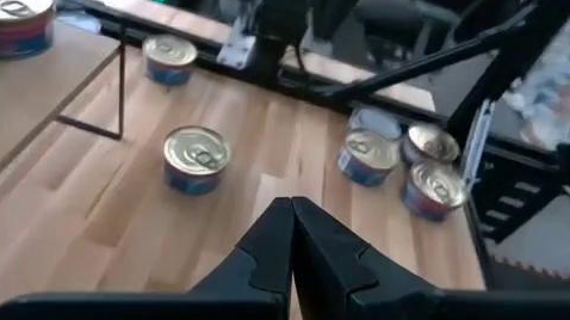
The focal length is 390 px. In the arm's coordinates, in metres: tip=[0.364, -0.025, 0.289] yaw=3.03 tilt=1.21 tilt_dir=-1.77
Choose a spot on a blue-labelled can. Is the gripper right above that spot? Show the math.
Blue-labelled can: pixel (197, 149)
Where the gripper would land: below the picture
Gap right in the picture ≈ -0.032 m
Gap up in the picture ≈ 0.297 m
Picture right, in the arm's axes = (cos(yaw), sin(yaw)) = (cos(3.03), sin(3.03)) = (-0.994, 0.111)
Picture up, in the arm's axes = (-sin(yaw), cos(yaw)) = (-0.111, -0.994)
Move = gap right × picture right + gap up × picture up = -0.032 × (-0.994, 0.111) + 0.297 × (-0.111, -0.994) = (-0.001, -0.299) m
New position = tip + move = (0.364, -0.025) + (-0.001, -0.299) = (0.363, -0.324) m
Length of the move = √((-0.001)² + (-0.299)²) = 0.299 m
Lined up (within 0.02 m)? 0.299 ≥ 0.02, so no
